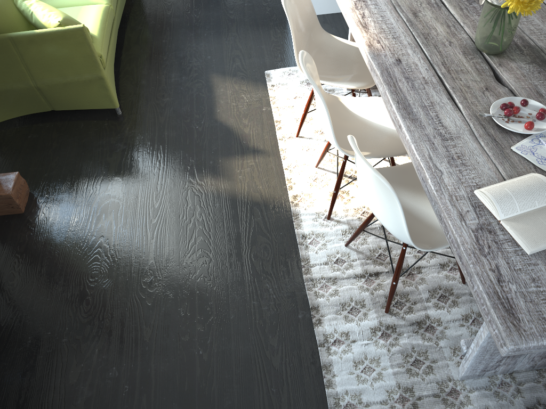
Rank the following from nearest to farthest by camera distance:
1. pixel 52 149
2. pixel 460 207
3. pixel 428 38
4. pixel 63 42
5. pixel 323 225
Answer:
pixel 460 207, pixel 428 38, pixel 323 225, pixel 63 42, pixel 52 149

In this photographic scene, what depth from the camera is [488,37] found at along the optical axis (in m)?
1.86

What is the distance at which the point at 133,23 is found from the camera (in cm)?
394

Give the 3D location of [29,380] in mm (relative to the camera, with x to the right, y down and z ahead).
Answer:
(-993, 719, 1929)

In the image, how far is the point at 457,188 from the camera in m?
1.45

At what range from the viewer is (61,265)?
2.31m

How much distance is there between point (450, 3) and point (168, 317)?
6.39 feet

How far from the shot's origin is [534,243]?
4.16 ft

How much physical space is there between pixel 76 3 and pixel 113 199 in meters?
1.60

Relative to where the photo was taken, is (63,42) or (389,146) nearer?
(389,146)

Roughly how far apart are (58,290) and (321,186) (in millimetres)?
1408

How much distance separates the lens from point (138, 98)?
322 cm

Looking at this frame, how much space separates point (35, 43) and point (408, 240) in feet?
7.70

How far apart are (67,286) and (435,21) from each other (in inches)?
82.2

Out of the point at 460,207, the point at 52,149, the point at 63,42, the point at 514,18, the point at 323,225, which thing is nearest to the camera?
the point at 460,207

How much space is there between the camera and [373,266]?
2200mm

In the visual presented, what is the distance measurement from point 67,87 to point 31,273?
1251mm

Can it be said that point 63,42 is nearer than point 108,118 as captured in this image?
Yes

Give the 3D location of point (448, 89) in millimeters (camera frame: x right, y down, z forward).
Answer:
(667, -436, 1796)

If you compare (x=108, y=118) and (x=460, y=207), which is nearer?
(x=460, y=207)

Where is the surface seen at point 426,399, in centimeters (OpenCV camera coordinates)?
(58, 74, 178)

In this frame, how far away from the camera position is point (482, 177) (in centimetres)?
147

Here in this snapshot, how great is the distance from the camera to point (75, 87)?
295 cm
